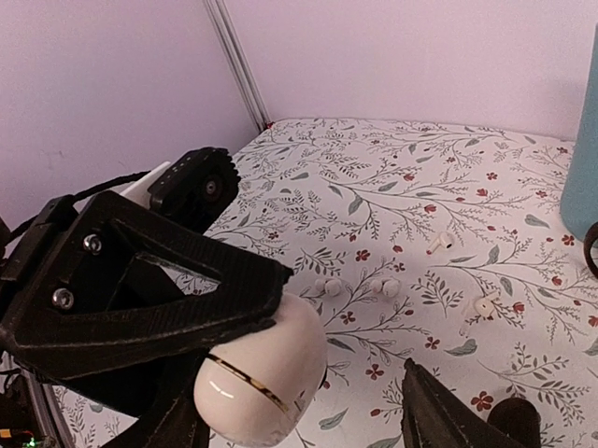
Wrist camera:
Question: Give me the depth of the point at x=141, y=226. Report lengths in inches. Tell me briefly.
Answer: Along the camera's viewing axis, the point at x=141, y=226 is 3.6 in out.

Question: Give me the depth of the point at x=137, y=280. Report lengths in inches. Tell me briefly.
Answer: Along the camera's viewing axis, the point at x=137, y=280 is 4.6 in out.

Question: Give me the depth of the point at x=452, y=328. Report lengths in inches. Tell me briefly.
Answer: Along the camera's viewing axis, the point at x=452, y=328 is 9.6 in out.

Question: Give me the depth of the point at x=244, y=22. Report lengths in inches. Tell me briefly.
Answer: Along the camera's viewing axis, the point at x=244, y=22 is 23.8 in out.

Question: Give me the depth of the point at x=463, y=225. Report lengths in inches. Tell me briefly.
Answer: Along the camera's viewing axis, the point at x=463, y=225 is 12.9 in out.

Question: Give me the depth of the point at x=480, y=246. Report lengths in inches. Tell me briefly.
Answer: Along the camera's viewing axis, the point at x=480, y=246 is 11.7 in out.

